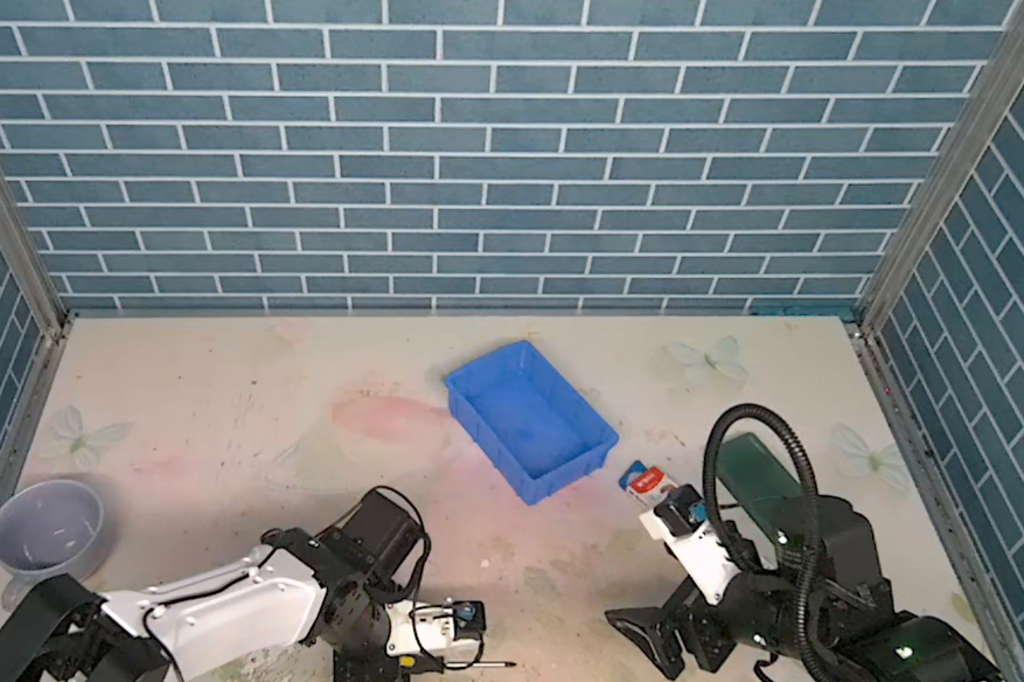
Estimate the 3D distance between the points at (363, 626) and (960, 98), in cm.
91.5
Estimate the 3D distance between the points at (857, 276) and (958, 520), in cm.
36.2
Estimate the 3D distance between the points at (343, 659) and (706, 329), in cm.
72.9
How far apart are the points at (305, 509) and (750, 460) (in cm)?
55.1
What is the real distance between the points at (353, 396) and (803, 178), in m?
0.65
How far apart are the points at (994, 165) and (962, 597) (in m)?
0.50
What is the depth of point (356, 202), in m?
1.12
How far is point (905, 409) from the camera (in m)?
1.20
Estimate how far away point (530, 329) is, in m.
1.22
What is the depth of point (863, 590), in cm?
60.1
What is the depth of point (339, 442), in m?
1.10
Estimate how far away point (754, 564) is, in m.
0.74
